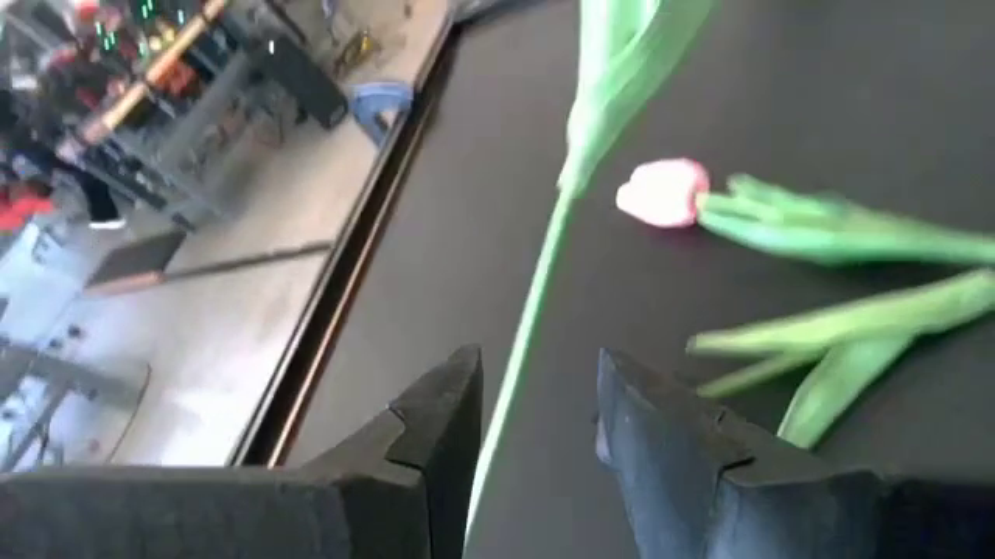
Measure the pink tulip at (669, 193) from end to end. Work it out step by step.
Physical span ≈ 4.6 cm
Edges: (617, 193), (703, 193)
Span in the image = 703 - 617 = 86 px
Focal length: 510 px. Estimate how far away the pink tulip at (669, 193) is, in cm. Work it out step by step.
Depth = focal length · physical span / span in the image = 510 · 4.6 / 86 = 27.3 cm
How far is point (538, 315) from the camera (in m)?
0.290
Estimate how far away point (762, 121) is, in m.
0.281
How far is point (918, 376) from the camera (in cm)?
17.9
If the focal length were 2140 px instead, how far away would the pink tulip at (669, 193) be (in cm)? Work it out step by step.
Depth = focal length · physical span / span in the image = 2140 · 4.6 / 86 = 114.5 cm
